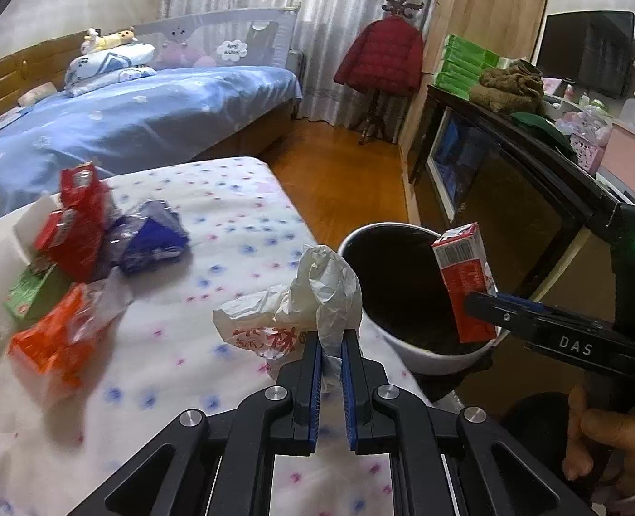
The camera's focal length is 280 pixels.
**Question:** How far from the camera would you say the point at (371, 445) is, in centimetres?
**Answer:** 6.5 cm

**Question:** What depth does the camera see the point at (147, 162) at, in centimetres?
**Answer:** 57.1 cm

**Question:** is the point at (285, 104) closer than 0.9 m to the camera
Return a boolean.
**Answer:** false

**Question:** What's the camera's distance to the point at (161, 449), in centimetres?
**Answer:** 5.2 cm

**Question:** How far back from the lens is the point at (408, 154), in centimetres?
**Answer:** 158.5 cm

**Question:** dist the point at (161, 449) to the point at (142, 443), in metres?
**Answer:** 0.100 m

